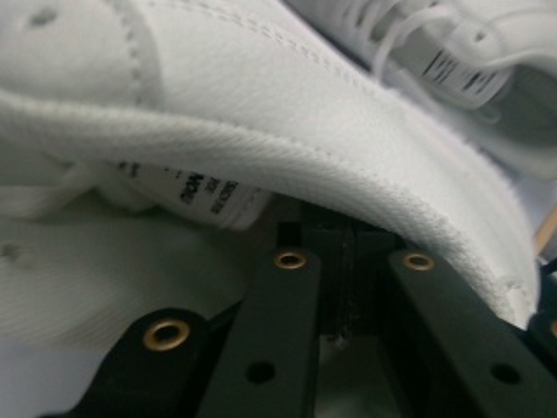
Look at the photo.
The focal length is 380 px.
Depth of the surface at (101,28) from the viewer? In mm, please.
78 mm
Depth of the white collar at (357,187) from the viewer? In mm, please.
84 mm
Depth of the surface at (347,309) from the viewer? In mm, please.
88 mm
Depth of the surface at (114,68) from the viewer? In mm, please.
76 mm
